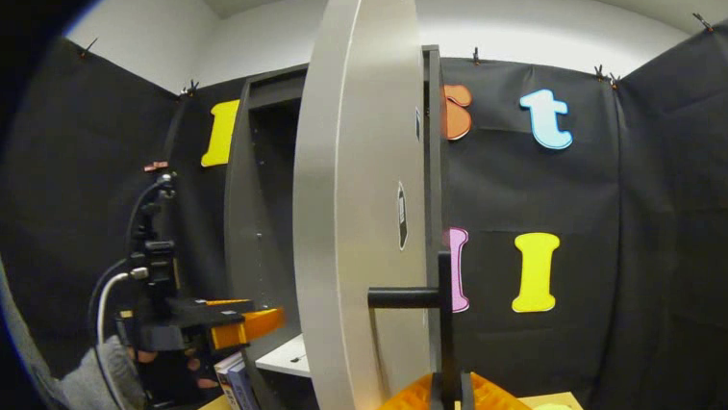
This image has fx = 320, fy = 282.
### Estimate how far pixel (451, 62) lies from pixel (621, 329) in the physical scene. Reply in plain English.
Roughly 119.0 cm in a straight line.

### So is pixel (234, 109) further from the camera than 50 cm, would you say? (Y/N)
Y

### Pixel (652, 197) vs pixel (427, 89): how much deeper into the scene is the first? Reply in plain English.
Pixel (652, 197) sits 20.3 cm further back.

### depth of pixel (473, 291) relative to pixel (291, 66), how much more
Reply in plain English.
Roughly 25.7 cm.

